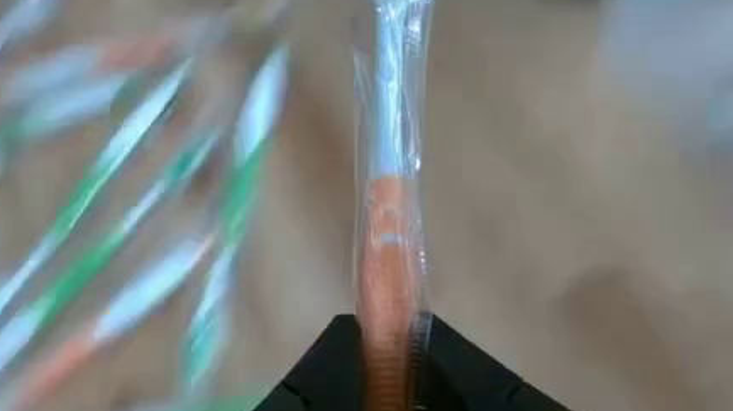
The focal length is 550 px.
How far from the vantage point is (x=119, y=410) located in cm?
23.6

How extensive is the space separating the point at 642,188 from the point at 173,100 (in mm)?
248

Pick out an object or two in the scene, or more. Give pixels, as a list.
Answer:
- orange-and-white toothbrush (388, 190)

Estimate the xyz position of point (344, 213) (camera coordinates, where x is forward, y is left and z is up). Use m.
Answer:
(0.269, 0.011, -0.004)

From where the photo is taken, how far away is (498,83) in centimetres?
29.3

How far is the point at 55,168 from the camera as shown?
29.9cm

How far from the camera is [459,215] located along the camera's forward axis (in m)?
0.263

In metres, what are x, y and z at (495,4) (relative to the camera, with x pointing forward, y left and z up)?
(0.316, -0.071, 0.112)

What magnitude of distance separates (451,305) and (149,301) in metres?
0.142

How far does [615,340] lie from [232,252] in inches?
6.90

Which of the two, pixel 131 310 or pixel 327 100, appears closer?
pixel 131 310

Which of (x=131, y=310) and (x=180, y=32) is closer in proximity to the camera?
(x=131, y=310)

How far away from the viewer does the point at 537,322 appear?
0.237m

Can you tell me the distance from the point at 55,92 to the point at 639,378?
343 millimetres

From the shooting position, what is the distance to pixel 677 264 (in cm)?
24.3

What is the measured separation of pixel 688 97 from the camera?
0.276 metres

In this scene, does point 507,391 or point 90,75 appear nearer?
point 507,391

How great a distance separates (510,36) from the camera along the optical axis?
306 millimetres
